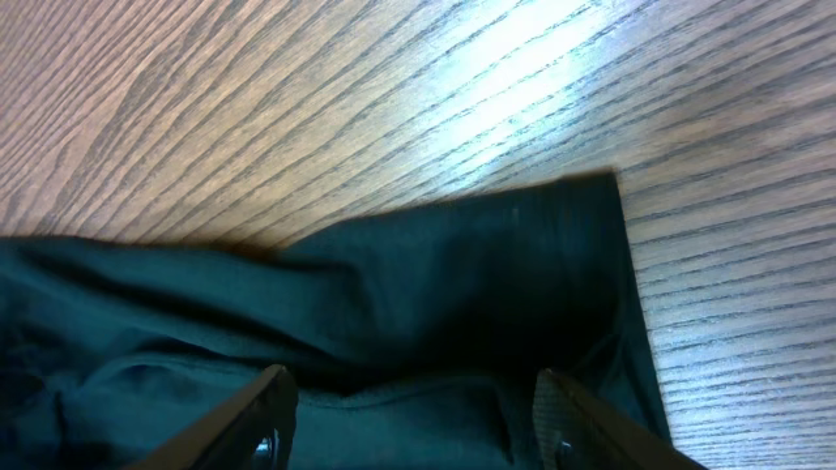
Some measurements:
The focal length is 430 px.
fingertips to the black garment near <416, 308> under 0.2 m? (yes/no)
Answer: Yes
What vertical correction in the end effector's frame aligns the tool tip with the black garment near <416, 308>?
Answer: Down 0.034 m
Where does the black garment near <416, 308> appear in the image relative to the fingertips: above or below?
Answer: Above
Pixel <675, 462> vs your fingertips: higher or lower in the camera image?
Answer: Lower
